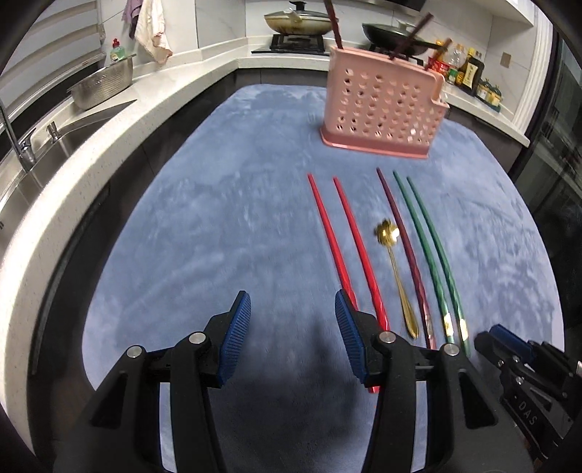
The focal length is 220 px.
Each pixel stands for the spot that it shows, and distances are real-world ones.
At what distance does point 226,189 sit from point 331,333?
0.19 meters

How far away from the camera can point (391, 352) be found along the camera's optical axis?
0.214 ft

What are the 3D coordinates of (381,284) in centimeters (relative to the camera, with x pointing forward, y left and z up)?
(18.9, -8.1, -4.4)

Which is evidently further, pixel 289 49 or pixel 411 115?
pixel 289 49

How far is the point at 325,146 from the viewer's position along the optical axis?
0.31m

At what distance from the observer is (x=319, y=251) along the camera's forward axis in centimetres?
20.7

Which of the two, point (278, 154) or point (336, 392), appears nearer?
point (336, 392)

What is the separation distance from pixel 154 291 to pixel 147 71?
2.958 feet

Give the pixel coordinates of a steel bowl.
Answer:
(99, 85)

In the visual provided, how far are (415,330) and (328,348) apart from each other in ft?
0.26

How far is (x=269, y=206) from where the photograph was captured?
237 mm

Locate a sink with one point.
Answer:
(39, 160)

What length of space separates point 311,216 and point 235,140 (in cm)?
18.5

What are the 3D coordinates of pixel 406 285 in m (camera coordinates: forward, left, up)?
(0.188, -0.109, -0.046)

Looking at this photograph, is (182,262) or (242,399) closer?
(242,399)

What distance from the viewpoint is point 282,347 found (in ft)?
0.51

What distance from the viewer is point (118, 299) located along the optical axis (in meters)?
0.17

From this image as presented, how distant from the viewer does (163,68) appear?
558 mm

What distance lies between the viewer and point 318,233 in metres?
0.22
